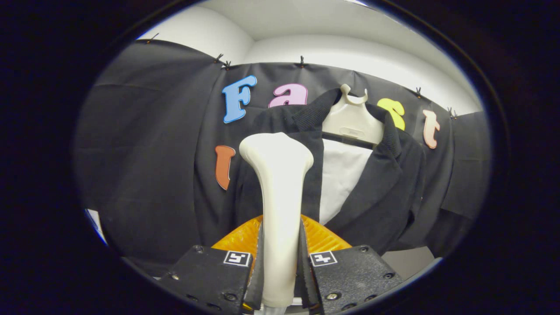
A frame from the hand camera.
- the steamer at <280, 192> distance from viewpoint (millimetres): 118
- distance between the jacket at <385, 192> and the steamer at <280, 192> (millimetres): 184
- which farther the point at <272, 89> or the jacket at <385, 192>: point at <272, 89>
- estimated depth of the point at <330, 164> (millimetres): 219
- the point at <299, 113> depth estimate (millimetres): 229
- farther of the point at <218, 68> and the point at <273, 217>: point at <218, 68>
- the point at <208, 69> depth from viewpoint (millimetres): 618
- range to the point at <329, 92> (millimetres): 237
